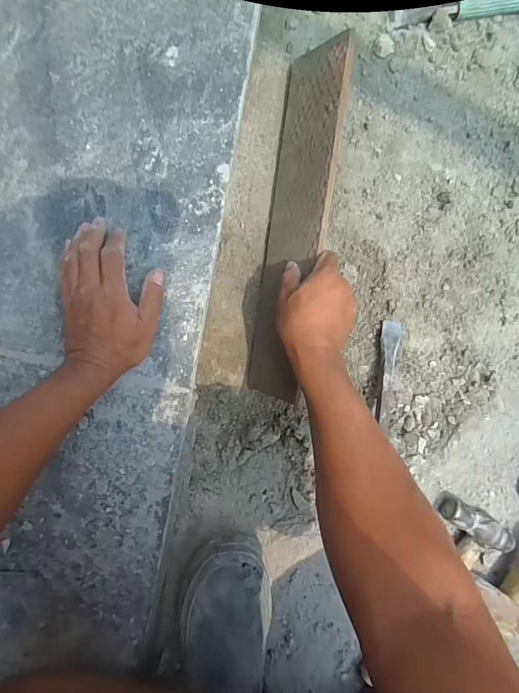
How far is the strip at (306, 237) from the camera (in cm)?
46.6
